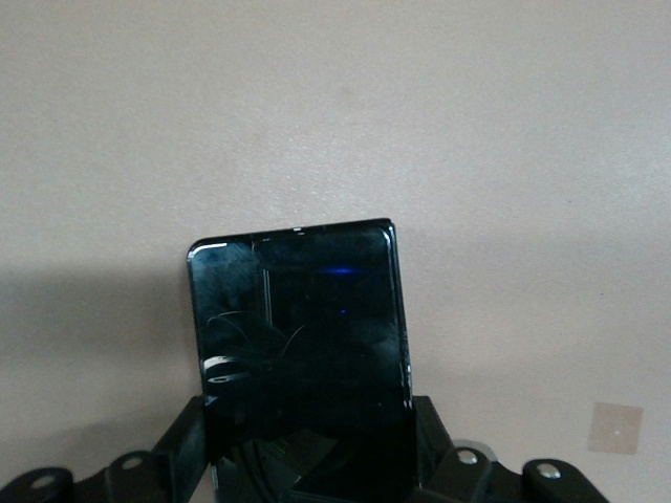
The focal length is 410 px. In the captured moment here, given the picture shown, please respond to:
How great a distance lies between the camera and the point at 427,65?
0.544 ft

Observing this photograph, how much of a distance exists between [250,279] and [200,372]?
0.119 ft

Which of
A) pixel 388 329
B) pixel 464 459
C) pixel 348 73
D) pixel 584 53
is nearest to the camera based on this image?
pixel 464 459

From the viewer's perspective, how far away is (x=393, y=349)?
0.137 meters

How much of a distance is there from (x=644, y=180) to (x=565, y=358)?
0.094 m

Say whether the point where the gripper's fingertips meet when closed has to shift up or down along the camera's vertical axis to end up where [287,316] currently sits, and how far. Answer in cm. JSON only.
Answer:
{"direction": "up", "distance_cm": 4.2}

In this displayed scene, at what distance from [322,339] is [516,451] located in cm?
11.4

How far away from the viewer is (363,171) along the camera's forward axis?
16.1 centimetres

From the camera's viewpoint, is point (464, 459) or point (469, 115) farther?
point (469, 115)

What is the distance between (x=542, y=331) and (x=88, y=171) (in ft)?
0.638

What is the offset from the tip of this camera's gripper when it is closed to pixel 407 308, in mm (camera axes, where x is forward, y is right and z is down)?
(3, 39, -41)

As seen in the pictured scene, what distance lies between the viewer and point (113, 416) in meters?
0.144

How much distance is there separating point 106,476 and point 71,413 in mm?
49

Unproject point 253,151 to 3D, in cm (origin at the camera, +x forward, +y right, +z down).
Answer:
(15.1, -3.2, -3.9)

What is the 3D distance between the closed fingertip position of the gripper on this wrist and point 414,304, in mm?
59

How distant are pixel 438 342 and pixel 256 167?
0.103 metres

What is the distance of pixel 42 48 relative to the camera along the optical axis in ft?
0.442

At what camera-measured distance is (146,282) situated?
0.145 metres

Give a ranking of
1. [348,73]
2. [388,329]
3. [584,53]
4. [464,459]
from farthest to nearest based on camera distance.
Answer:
[584,53] > [348,73] > [388,329] > [464,459]

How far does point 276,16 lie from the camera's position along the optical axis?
5.96 inches

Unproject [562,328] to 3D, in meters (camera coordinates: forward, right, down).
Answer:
(0.185, 0.103, 0.033)

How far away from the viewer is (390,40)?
0.531ft

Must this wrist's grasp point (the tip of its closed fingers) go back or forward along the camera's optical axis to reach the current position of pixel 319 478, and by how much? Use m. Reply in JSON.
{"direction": "back", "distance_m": 0.027}

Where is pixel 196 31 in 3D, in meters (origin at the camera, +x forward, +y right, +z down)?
(0.145, -0.051, -0.081)

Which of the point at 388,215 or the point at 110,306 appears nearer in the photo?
the point at 110,306

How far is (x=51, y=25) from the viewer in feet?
0.443

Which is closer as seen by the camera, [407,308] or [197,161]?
[197,161]
